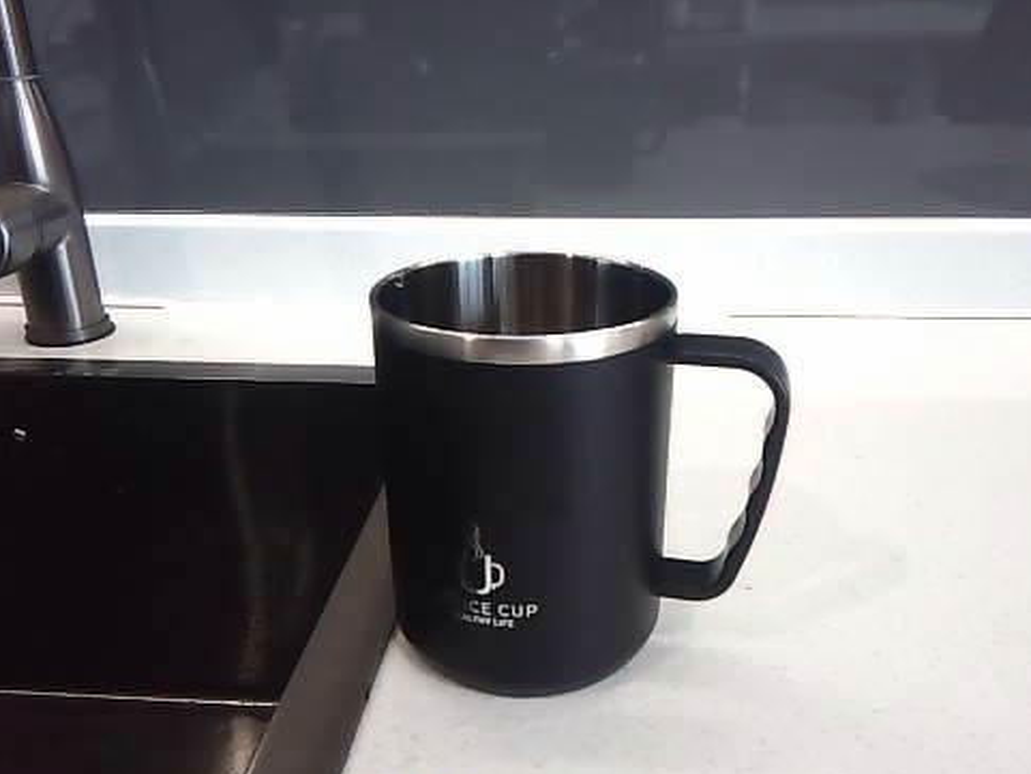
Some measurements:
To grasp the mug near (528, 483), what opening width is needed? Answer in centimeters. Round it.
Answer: 11 cm.
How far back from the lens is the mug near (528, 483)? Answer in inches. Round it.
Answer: 10 in.
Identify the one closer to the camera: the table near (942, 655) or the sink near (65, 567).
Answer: The table.
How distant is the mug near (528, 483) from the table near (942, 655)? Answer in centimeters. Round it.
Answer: 15 cm.
